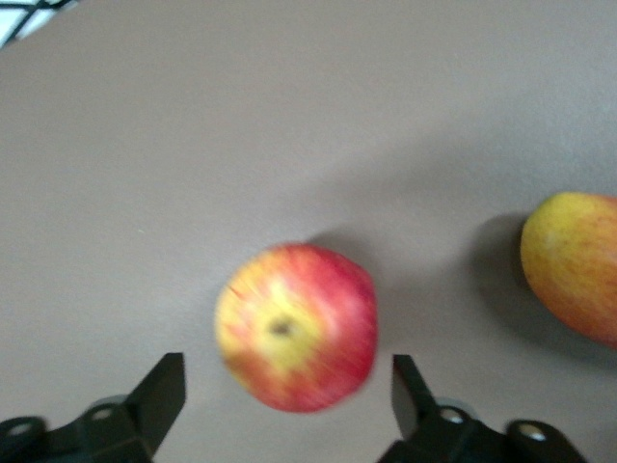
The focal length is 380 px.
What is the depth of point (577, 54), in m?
0.18
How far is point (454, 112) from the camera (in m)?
0.19
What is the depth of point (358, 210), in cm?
20.3
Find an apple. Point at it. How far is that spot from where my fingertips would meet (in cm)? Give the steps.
Where the fingertips would meet: at (288, 377), depth ≈ 16.4 cm
Apple: at (296, 315), depth ≈ 14.4 cm
Ahead = object depth - fingertip depth = 14.4 - 16.4 = -2.0 cm
Right of the fingertips ≈ 0.4 cm
Down from the fingertips ≈ -3.1 cm
Straight-line distance = √(ahead² + right² + down²) = √((-2.0)² + 0.4² + (-3.1)²) = 3.7 cm
